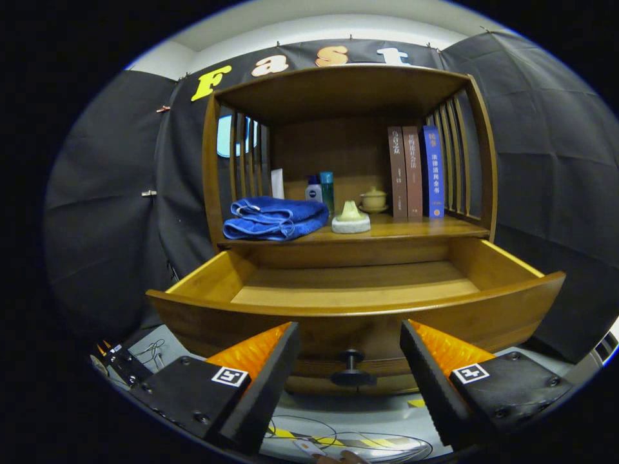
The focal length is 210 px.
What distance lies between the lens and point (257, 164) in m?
0.594

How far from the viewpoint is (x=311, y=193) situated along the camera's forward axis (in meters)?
0.640

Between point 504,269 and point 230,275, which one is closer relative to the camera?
point 504,269

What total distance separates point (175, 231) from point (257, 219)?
3.450ft

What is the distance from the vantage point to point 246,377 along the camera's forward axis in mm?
65

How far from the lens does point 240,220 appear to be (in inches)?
16.39

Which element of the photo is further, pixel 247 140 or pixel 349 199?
pixel 349 199

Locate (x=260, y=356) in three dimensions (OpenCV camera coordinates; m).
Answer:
(-0.030, 0.075, 0.093)

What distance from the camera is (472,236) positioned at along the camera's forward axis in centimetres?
29.2

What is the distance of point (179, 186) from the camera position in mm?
1074

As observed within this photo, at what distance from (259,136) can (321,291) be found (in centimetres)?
53.8

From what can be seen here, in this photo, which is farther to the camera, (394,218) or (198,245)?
(198,245)

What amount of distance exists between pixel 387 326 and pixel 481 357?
0.326 ft

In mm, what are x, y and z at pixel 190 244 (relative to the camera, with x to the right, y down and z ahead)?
(-766, 79, 1189)

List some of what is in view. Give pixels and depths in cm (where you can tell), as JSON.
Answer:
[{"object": "saucer", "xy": [374, 211], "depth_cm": 56.5}, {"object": "drawer", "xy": [356, 309]}, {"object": "wooden cabinet", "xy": [345, 96], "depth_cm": 42.9}, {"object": "folded blue towel", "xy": [274, 217], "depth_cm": 40.6}, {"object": "countertop", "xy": [398, 231], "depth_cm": 35.2}]

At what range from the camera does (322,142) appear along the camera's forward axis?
2.113 feet

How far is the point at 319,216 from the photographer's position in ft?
1.527

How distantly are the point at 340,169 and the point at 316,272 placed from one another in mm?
390
